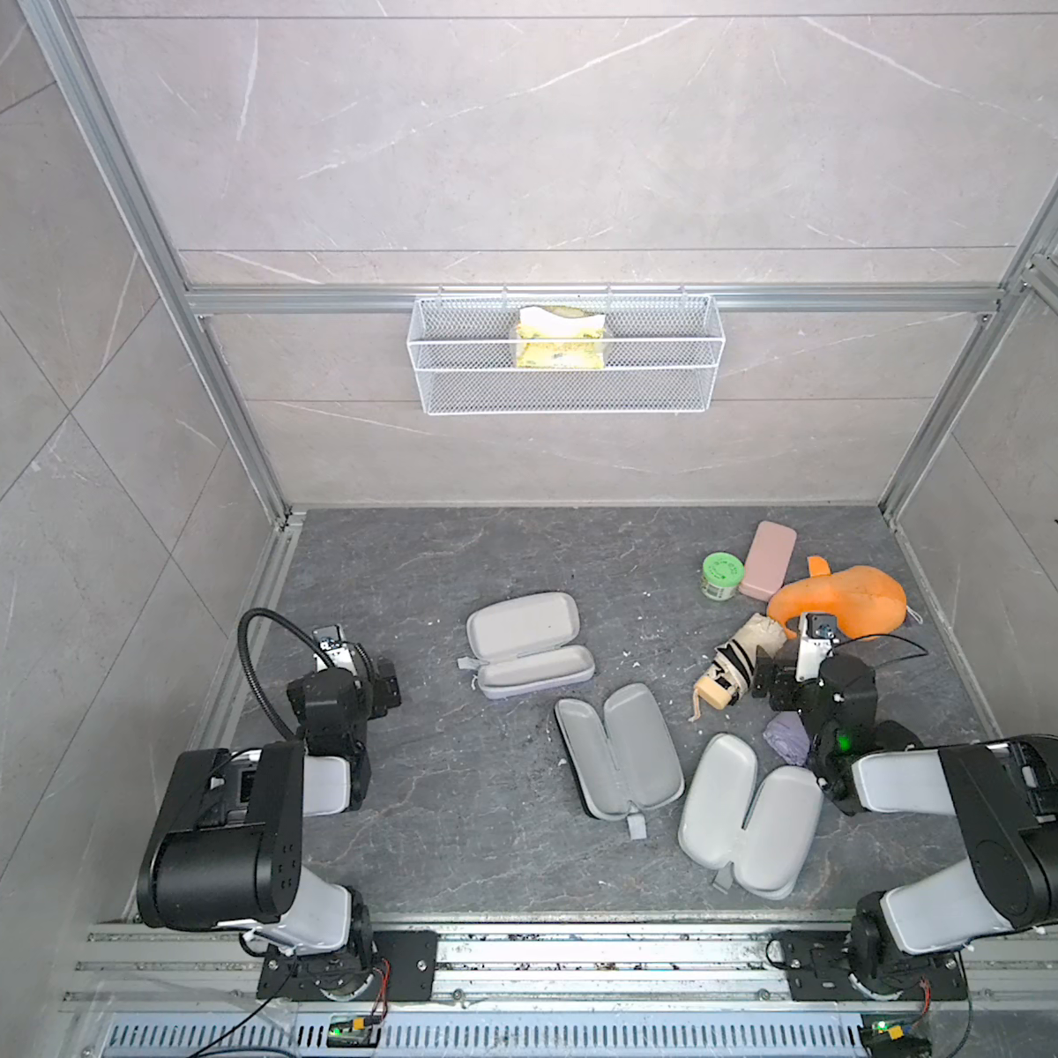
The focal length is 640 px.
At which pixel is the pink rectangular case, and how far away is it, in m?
(771, 553), 1.128 m
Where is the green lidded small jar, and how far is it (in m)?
(722, 572), 1.072 m
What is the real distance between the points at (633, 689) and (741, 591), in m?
0.287
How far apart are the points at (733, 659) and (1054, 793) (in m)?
0.475
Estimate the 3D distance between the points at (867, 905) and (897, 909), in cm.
5.0
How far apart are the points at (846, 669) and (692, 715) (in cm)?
26.9
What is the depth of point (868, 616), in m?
1.000
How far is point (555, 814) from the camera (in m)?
0.869
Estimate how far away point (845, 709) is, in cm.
71.5
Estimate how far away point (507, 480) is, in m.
1.229
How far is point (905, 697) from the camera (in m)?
0.978
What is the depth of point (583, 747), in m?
0.925
